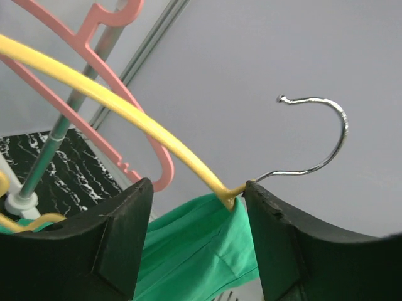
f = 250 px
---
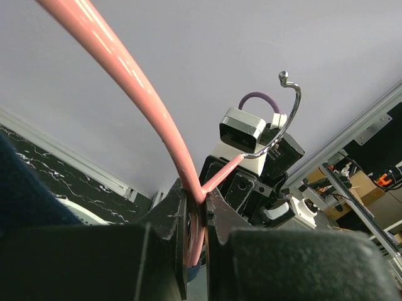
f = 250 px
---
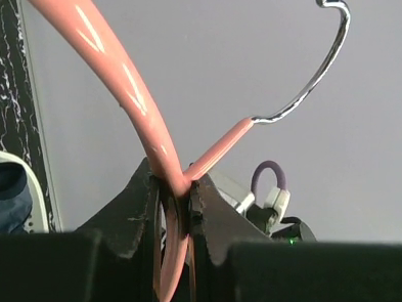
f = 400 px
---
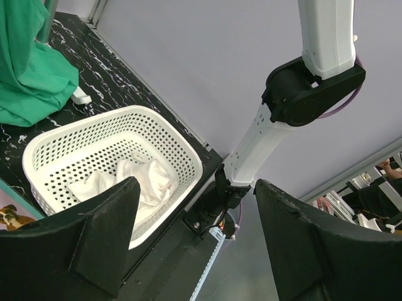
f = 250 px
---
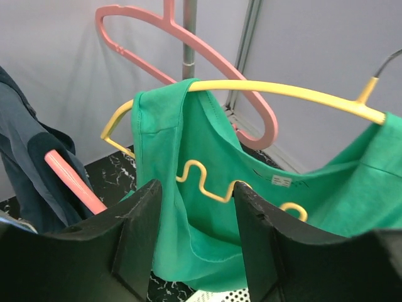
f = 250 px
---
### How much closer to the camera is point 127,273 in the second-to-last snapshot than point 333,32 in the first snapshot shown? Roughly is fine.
13 cm

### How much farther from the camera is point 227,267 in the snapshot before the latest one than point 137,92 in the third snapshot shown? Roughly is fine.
49 cm

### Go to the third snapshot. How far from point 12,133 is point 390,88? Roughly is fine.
73 cm

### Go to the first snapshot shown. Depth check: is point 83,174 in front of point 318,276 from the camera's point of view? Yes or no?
No

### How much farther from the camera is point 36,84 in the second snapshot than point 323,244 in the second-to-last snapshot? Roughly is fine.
63 cm

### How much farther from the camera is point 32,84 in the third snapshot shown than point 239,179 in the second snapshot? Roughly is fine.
60 cm

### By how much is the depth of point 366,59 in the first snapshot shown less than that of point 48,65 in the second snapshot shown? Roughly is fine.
12 cm

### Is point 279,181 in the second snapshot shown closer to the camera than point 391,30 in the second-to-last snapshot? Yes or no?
Yes

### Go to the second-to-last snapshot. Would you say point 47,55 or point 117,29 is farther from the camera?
Point 117,29

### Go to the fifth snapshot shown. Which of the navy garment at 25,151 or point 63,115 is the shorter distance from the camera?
The navy garment at 25,151

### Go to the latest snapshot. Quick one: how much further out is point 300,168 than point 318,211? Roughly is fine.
60 cm

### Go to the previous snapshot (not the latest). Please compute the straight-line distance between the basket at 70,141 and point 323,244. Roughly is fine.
48 cm

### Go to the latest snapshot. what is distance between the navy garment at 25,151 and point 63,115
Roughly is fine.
42 cm

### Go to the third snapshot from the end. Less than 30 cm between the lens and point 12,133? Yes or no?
No

